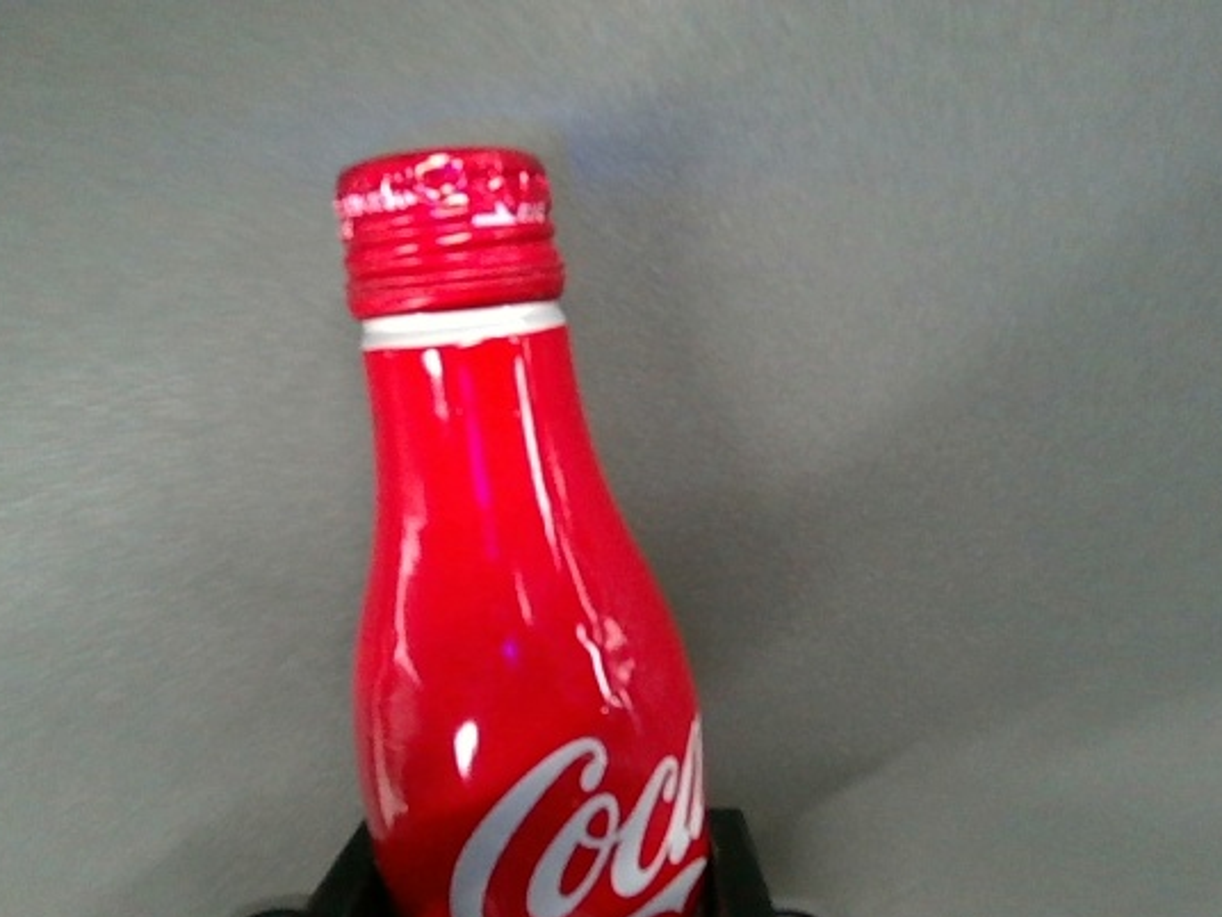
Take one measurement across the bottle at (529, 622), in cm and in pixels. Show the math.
Actual size ≈ 4.1 cm
Endpoints: (360, 633), (668, 614)
Size in pixels = √((668 − 360)² + (633 − 614)²) = 309 px
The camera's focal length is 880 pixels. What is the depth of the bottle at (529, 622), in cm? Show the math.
Depth = focal length × actual size / size in pixels = 880 × 4.1 / 309 = 11.7 cm
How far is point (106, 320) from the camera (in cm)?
14.1
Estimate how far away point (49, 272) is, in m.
0.14
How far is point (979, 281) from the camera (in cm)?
14.6
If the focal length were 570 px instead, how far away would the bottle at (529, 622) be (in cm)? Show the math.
Depth = focal length × actual size / size in pixels = 570 × 4.1 / 309 = 7.6 cm
